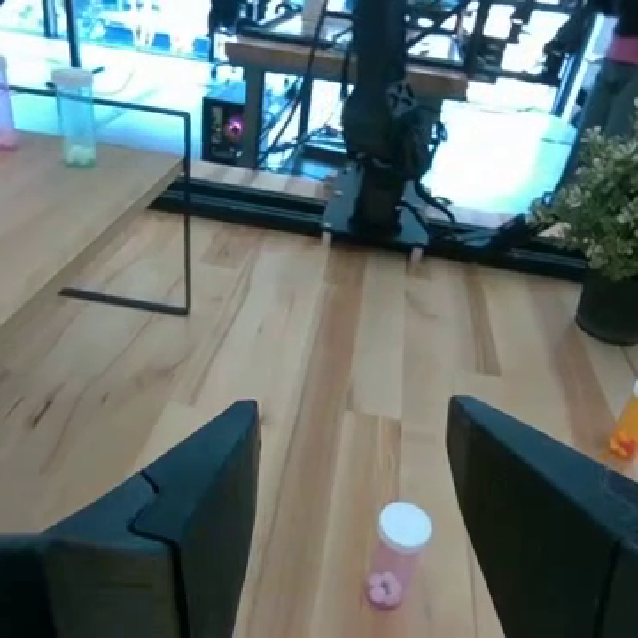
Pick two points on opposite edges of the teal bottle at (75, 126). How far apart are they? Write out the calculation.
Real size ≈ 6.5 cm
Opposite edges: (70, 67), (79, 166)
Size in pixels = √((79 − 70)² + (166 − 67)²) = 99 px
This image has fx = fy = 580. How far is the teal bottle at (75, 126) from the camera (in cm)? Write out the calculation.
Distance from the camera = focal length × real size ÷ size in pixels = 580 × 6.5 ÷ 99 = 38.1 cm
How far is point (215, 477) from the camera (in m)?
0.073
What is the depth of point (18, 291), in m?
0.269
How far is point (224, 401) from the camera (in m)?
0.438
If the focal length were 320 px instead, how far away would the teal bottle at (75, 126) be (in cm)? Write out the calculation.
Distance from the camera = focal length × real size ÷ size in pixels = 320 × 6.5 ÷ 99 = 21.0 cm
